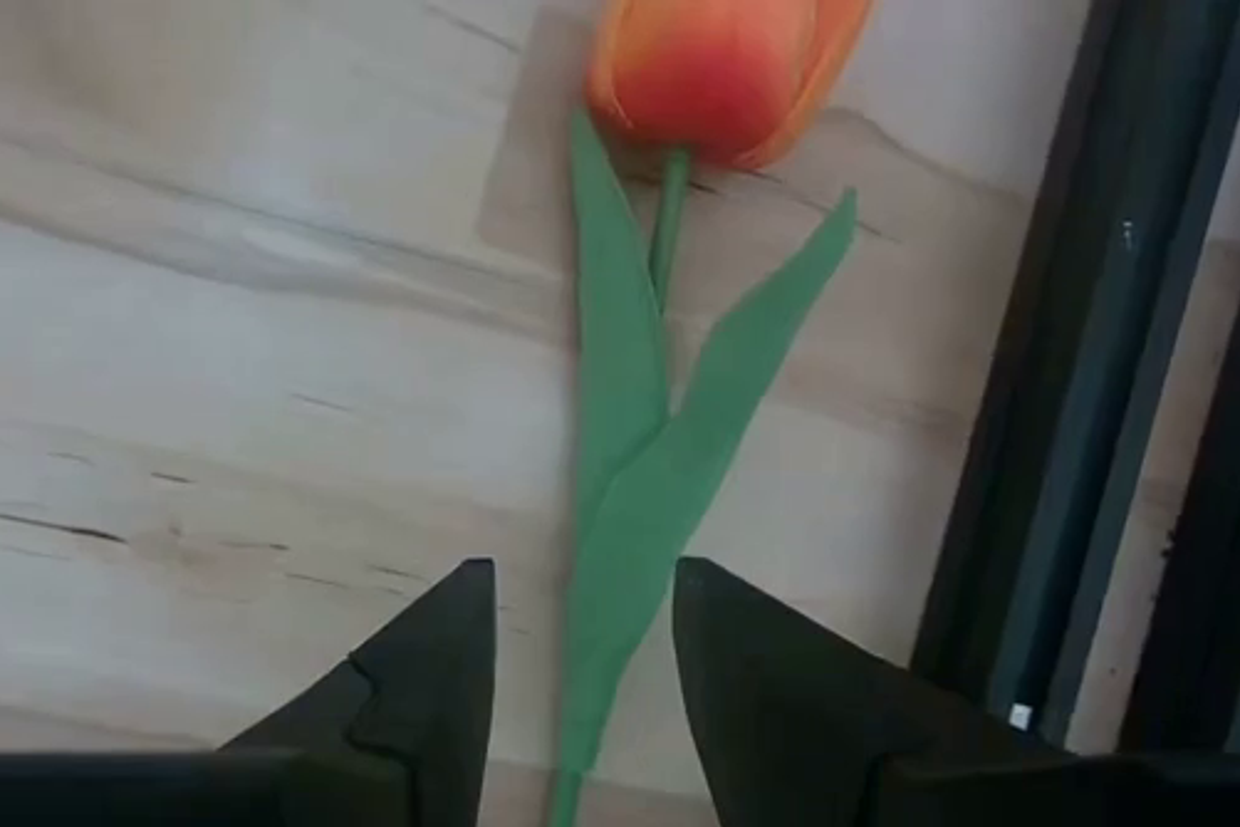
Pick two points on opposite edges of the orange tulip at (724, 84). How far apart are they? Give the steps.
Real size ≈ 3.9 cm
Edge pixels: (587, 84), (830, 84)
Size in the image = 830 - 587 = 243 px
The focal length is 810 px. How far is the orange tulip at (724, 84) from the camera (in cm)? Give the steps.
Distance from the camera = focal length * real size / size in the image = 810 * 3.9 / 243 = 13.0 cm
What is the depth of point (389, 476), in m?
0.137
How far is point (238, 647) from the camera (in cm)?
13.4
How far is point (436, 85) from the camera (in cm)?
13.6
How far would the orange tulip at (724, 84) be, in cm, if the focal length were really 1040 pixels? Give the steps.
Distance from the camera = focal length * real size / size in the image = 1040 * 3.9 / 243 = 16.7 cm
